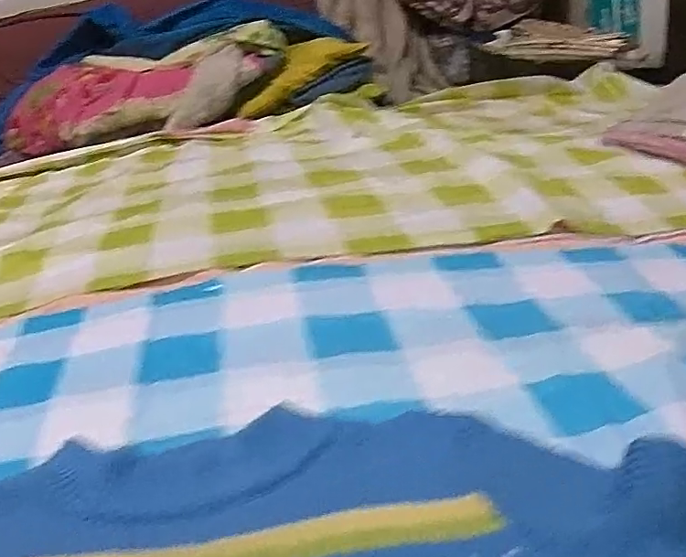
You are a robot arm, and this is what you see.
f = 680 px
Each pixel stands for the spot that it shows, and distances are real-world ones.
Query: Distance of the point at (363, 24) relative to the point at (462, 474)?
Result: about 191.7 centimetres
Query: For this image, is the point at (42, 288) less than 73 centimetres away from the camera? Answer yes or no.
Result: yes
Query: Find the small blue knitted sweater and give the pixel.
Result: (309, 522)
Query: Is a checked bed sheet in the frame? Answer yes or no.
Result: yes
